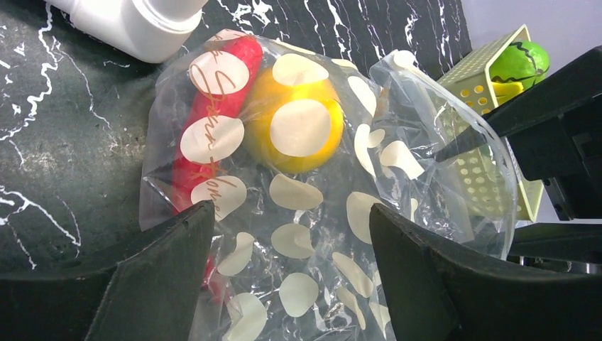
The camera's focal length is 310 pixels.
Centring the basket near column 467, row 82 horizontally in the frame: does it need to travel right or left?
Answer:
Left
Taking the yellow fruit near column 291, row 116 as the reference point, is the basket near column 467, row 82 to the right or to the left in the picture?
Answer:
Right
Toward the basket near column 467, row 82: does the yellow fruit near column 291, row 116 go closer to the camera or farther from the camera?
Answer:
Farther
